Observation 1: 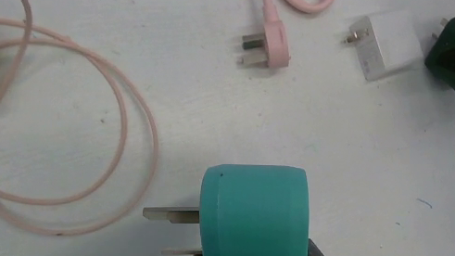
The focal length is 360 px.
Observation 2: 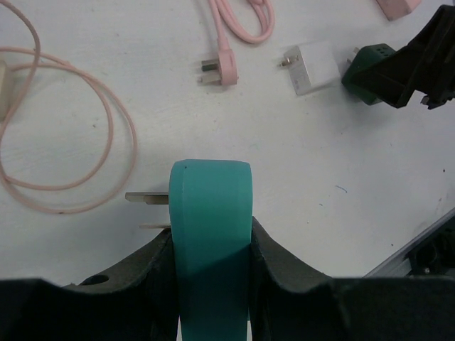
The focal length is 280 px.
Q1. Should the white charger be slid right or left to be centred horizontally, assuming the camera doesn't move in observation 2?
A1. Left

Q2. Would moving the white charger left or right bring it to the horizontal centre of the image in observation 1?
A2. Left

